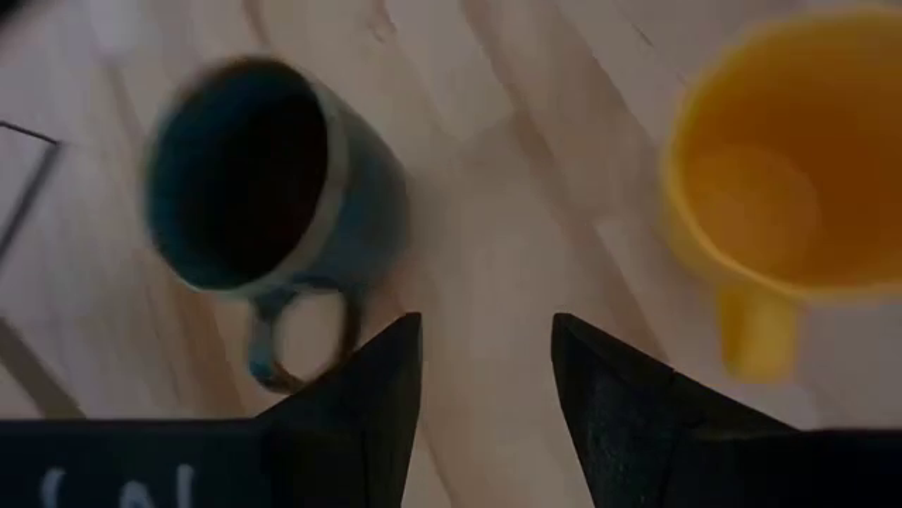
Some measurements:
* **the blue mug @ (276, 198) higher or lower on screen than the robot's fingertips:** higher
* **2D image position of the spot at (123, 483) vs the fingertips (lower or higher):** lower
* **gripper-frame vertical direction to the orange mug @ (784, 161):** up
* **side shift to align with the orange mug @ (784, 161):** right: 14.4 centimeters
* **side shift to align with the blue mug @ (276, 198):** left: 10.9 centimeters
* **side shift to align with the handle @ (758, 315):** right: 8.7 centimeters
